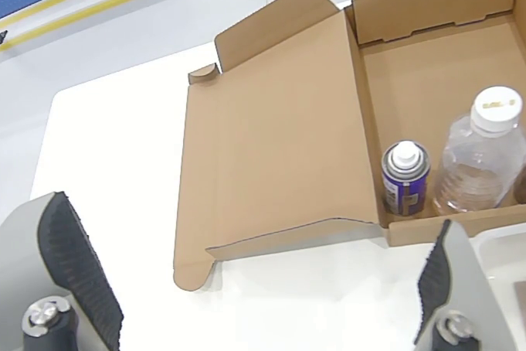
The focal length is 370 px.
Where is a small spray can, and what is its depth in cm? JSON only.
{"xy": [405, 164], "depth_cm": 34.0}
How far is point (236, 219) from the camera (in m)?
0.465
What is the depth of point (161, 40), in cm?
200.4
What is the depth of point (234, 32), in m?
0.528
